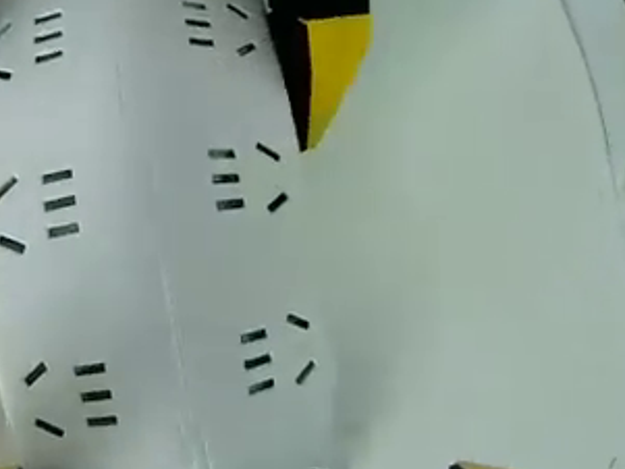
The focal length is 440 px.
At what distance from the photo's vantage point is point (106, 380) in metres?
0.09

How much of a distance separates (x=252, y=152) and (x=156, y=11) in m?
0.05

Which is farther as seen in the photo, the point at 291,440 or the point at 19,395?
the point at 291,440

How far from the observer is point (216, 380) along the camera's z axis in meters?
0.09

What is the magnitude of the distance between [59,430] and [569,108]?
29.7cm

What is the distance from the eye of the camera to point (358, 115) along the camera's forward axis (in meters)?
0.16

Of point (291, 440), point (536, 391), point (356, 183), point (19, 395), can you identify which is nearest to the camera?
point (19, 395)

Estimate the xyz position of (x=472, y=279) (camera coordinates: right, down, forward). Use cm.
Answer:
(6.7, 1.7, 17.5)

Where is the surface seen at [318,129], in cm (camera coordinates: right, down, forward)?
(0.3, -3.3, 13.5)

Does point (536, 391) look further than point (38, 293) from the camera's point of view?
Yes

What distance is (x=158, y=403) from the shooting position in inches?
3.44

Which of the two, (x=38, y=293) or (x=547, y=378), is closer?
(x=38, y=293)

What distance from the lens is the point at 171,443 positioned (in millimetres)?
87

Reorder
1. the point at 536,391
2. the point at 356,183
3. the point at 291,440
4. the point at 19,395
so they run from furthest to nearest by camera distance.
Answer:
1. the point at 536,391
2. the point at 356,183
3. the point at 291,440
4. the point at 19,395

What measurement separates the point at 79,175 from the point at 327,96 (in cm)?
7.3

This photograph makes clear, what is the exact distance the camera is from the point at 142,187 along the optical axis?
0.09 metres

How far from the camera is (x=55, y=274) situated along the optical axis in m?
0.08

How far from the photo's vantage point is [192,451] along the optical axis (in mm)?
88

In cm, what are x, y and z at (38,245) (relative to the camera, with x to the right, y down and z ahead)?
(-6.0, 0.1, 8.3)

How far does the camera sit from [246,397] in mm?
98

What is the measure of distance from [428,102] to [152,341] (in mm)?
145

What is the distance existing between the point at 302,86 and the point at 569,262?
17.9cm

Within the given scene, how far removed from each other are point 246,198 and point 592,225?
0.738 feet
